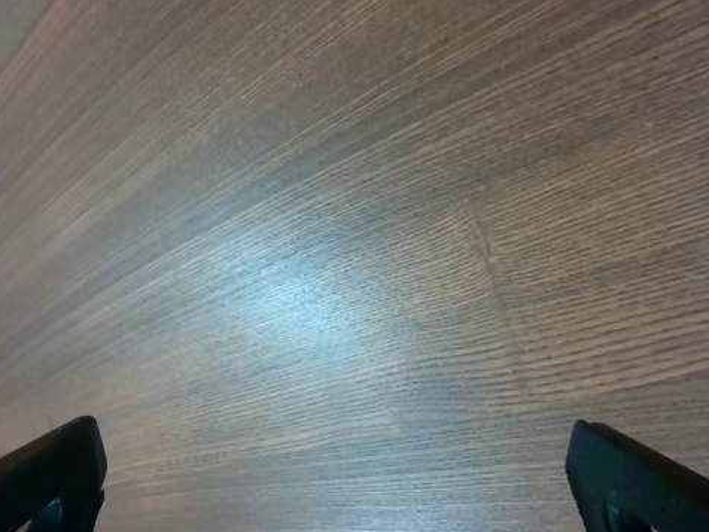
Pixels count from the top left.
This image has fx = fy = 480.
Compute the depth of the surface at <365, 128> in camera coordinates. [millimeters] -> The depth is 252 mm.
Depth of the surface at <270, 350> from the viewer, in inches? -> The depth is 11.8 in.
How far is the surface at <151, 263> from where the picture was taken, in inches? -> Close to 13.8 in.
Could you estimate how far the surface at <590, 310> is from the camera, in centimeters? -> 20.7 cm from the camera.
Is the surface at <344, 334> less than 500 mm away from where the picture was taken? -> yes
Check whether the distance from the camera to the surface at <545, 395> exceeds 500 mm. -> no
